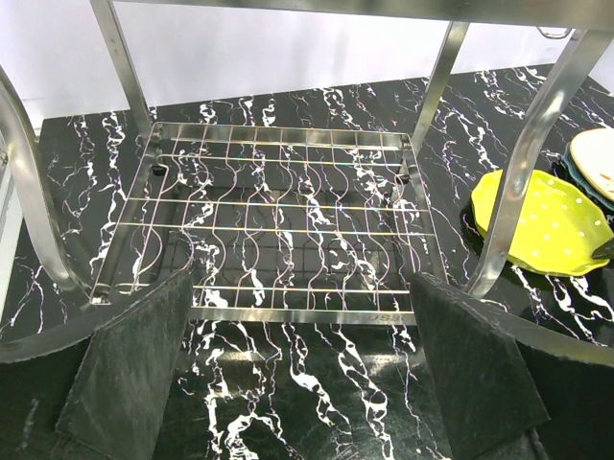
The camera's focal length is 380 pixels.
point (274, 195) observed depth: 55.6cm
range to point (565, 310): 46.7cm
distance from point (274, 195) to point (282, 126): 16.5cm
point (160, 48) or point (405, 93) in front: Point (160, 48)
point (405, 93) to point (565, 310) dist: 48.1cm
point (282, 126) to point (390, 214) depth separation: 10.7cm
